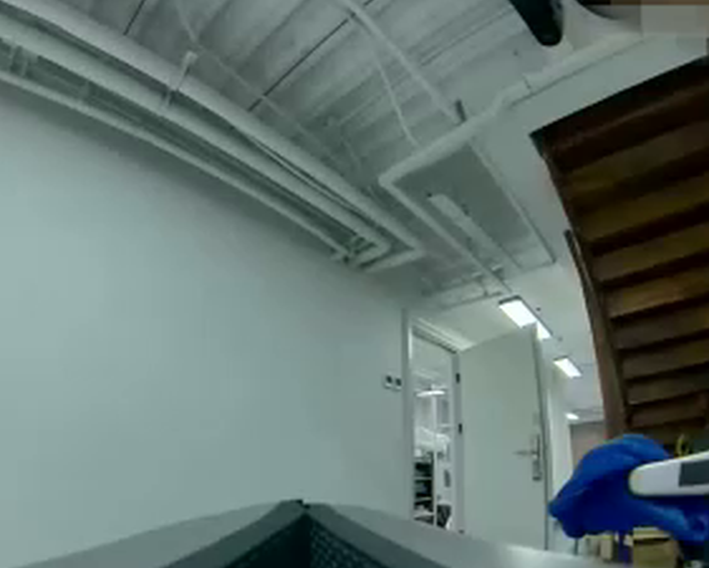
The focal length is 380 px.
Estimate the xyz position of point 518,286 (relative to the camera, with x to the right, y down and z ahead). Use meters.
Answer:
(1.539, 0.009, 3.513)

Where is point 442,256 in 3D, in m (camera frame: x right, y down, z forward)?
(0.702, -0.223, 3.041)

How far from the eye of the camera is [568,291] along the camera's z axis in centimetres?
356.4

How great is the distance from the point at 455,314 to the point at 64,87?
3.554m

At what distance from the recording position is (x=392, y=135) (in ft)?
6.960

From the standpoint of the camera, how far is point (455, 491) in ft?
10.111

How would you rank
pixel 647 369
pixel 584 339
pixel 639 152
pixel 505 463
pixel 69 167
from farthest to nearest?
1. pixel 584 339
2. pixel 505 463
3. pixel 647 369
4. pixel 639 152
5. pixel 69 167

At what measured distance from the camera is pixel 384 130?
2.091 meters

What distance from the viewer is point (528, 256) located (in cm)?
321.4

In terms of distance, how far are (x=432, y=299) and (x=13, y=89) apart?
10.885 ft

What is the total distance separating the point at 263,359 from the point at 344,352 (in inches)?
25.05

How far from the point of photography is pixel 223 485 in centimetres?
145.6

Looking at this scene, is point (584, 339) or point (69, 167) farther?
point (584, 339)

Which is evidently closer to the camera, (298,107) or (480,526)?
(298,107)

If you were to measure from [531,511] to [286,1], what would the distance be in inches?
133.51

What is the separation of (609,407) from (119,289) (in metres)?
3.279

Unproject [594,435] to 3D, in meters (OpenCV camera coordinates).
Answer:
(3.738, 2.226, 5.217)

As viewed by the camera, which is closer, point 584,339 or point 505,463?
point 505,463

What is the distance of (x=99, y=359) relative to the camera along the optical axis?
4.056 ft

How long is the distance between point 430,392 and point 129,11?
351.2 centimetres

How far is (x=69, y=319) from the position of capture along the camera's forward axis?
119.1cm

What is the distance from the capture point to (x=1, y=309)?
3.297 feet

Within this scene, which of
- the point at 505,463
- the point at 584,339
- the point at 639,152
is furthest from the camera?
the point at 584,339
